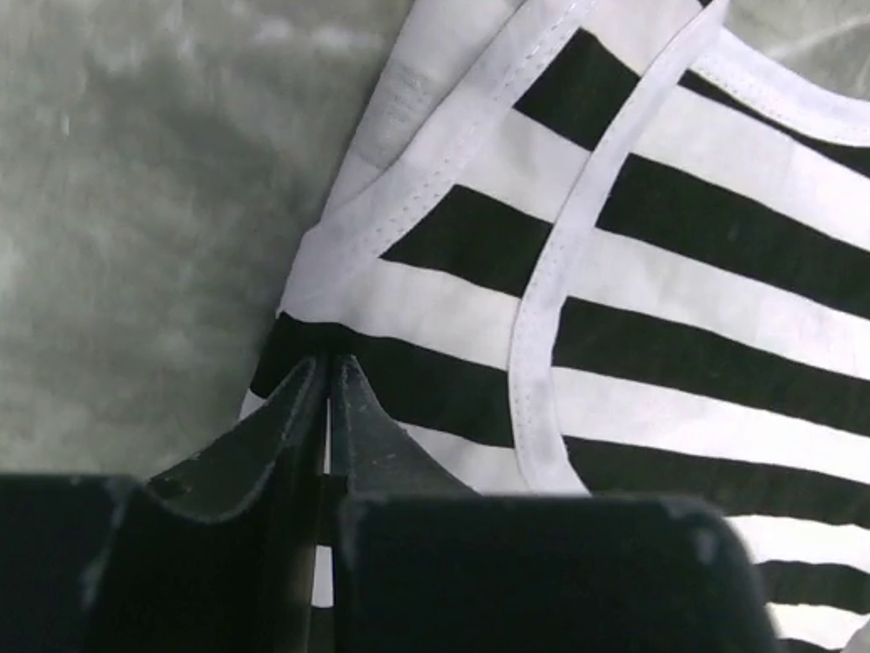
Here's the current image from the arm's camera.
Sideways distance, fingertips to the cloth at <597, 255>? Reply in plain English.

About 6.7 cm right.

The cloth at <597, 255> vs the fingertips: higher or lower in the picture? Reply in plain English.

The cloth at <597, 255> is higher in the picture.

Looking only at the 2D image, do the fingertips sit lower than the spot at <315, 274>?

Yes.

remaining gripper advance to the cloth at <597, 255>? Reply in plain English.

3.2 cm ahead.

